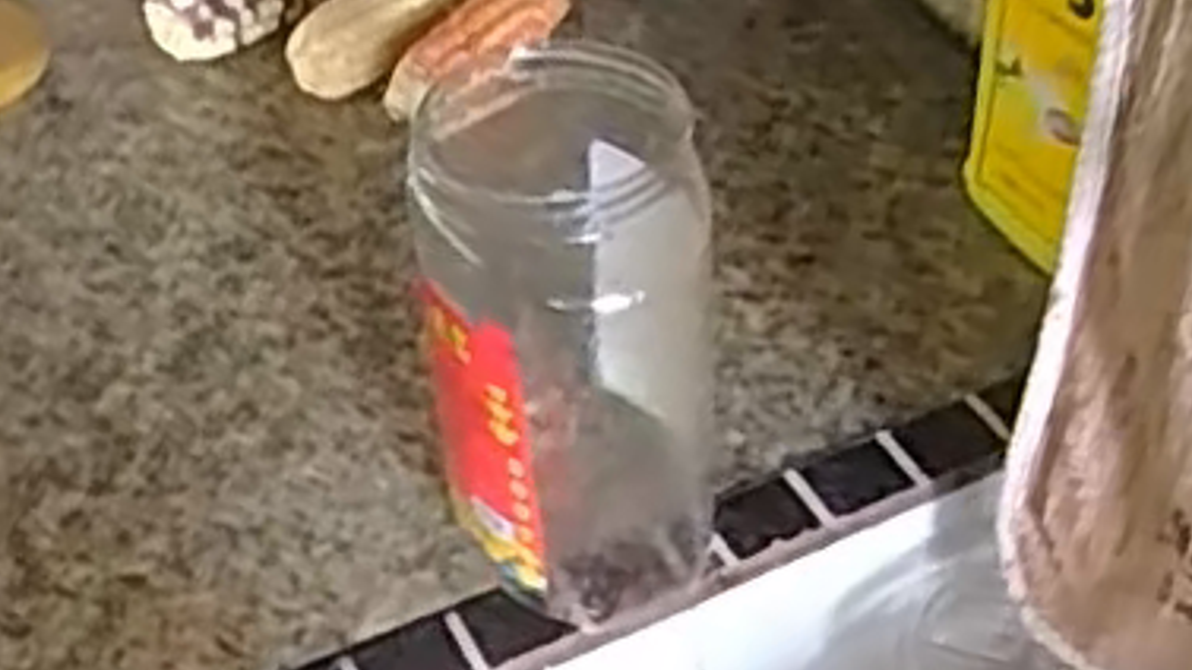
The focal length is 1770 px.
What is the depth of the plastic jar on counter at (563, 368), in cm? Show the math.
Opposite edges: (541, 43), (607, 619)
True size ≈ 19.1 cm
Size in pixels = sqrt((607 - 541)^2 + (619 - 43)^2) = 580 px
Depth = focal length * true size / size in pixels = 1770 * 19.1 / 580 = 58.3 cm
